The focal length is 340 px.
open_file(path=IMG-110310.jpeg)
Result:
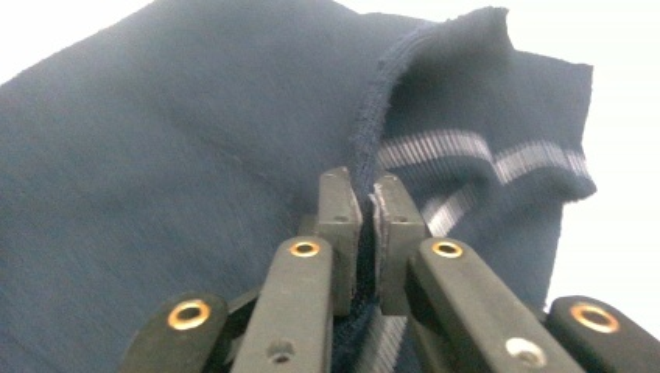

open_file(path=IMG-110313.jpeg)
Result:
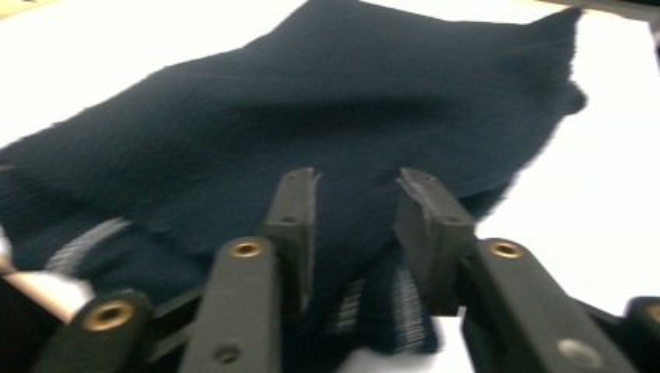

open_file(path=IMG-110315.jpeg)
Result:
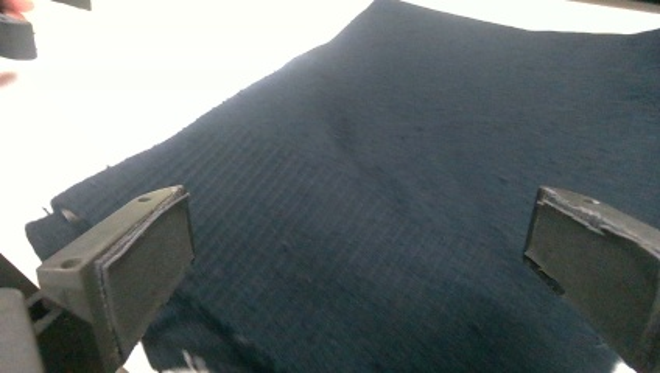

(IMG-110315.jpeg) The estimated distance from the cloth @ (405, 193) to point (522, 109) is 11.9 cm.
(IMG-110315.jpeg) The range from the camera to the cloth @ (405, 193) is 17.7 cm.
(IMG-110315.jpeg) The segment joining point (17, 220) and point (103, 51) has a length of 20.0 cm.
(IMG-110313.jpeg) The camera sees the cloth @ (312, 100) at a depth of 20.9 cm.
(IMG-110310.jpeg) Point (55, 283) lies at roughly 10.4 cm from the camera.
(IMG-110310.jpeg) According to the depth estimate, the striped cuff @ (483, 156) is 13.7 cm from the camera.
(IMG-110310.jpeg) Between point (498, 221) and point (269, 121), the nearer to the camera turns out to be point (498, 221).
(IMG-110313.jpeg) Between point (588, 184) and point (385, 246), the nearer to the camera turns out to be point (385, 246).
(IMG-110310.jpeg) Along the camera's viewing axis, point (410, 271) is 7.6 cm out.
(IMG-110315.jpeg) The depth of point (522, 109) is 22.8 cm.
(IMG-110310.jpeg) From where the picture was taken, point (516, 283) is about 11.6 cm away.
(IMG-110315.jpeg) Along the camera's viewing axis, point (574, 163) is 20.0 cm out.
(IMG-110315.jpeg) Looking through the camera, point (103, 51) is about 31.0 cm away.
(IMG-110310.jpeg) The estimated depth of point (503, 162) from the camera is 14.3 cm.
